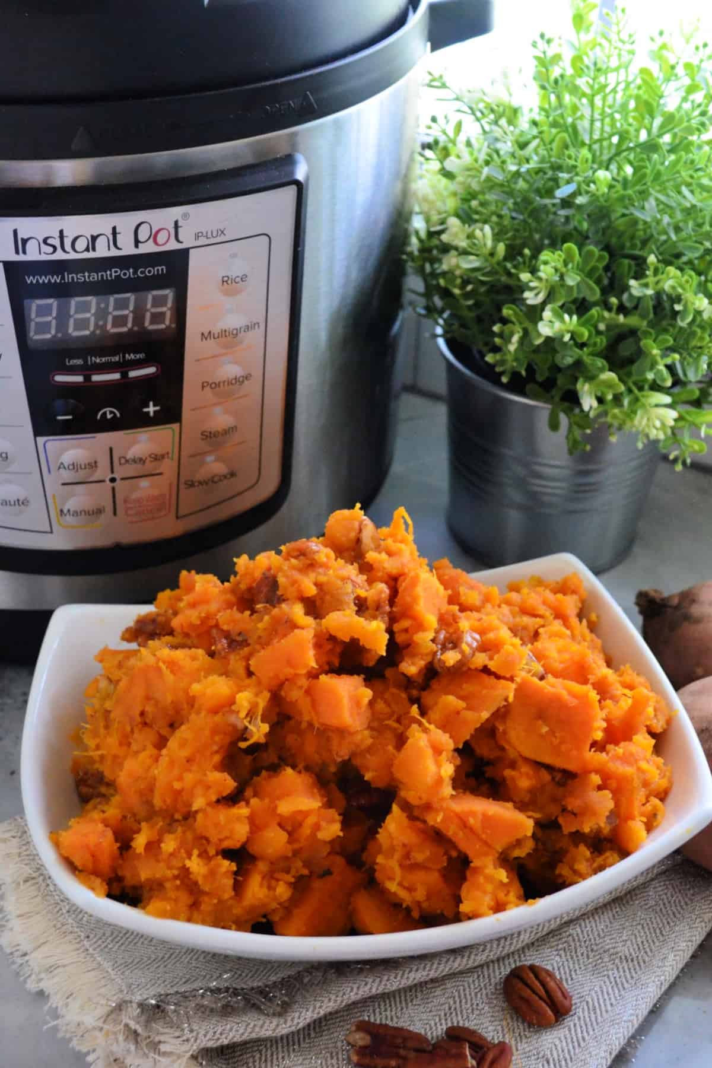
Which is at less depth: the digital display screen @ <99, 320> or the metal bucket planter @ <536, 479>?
digital display screen
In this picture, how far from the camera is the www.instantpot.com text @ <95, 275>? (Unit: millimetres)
568
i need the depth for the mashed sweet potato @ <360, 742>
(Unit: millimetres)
552
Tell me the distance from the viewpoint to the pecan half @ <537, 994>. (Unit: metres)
0.561
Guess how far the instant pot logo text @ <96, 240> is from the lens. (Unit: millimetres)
560
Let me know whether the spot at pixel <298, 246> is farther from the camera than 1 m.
Nope.
